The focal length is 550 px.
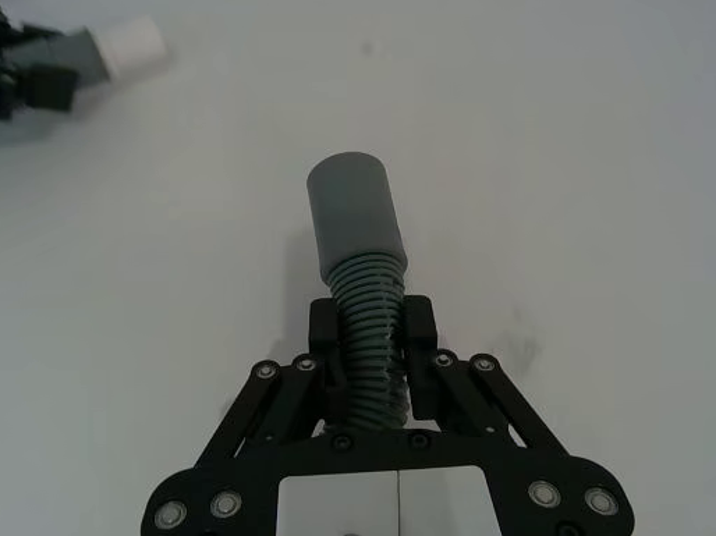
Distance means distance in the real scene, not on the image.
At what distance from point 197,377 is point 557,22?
0.784 feet

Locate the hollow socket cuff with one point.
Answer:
(350, 210)

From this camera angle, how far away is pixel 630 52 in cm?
26.6

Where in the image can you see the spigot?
(131, 43)

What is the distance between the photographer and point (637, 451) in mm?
183

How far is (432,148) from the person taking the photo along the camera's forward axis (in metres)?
0.242

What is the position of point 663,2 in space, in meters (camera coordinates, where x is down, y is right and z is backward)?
(-0.136, 0.156, -0.279)

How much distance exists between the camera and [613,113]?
0.826 ft

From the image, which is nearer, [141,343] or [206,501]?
[206,501]

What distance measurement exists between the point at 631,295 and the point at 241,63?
19.7cm

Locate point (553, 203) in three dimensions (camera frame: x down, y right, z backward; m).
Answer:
(-0.027, 0.083, -0.234)

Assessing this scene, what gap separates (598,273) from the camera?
0.717 ft

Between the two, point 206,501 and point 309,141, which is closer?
point 206,501

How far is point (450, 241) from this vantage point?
22.6 cm

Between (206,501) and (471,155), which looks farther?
(471,155)

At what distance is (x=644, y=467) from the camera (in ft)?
0.592

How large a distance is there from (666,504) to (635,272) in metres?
0.085

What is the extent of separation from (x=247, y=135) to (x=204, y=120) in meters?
0.022

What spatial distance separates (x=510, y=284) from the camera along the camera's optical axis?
218mm

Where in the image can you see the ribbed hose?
[372, 313]
